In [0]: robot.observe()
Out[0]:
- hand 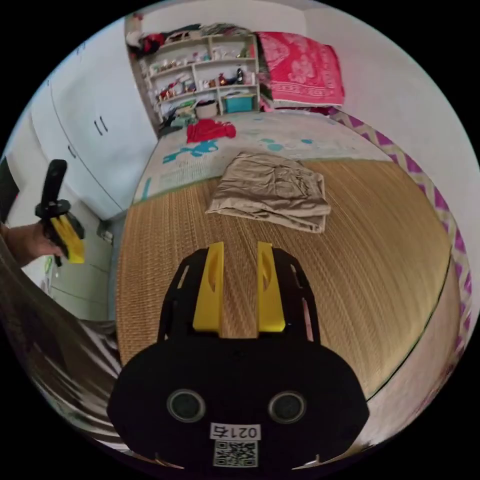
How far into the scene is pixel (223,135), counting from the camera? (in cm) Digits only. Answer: 70.6
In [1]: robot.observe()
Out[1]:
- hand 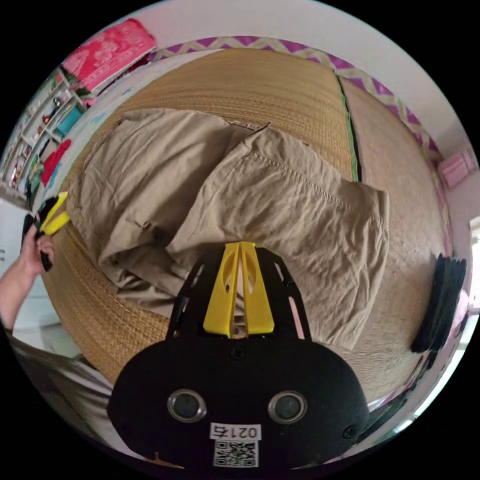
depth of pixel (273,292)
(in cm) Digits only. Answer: 7.7
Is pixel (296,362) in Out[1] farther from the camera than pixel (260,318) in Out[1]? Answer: no
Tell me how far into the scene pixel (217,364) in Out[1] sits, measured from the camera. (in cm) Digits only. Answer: 4.1
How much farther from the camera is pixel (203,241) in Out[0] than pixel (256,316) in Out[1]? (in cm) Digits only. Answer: 30.4
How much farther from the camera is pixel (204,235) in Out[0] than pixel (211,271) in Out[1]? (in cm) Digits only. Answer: 28.6
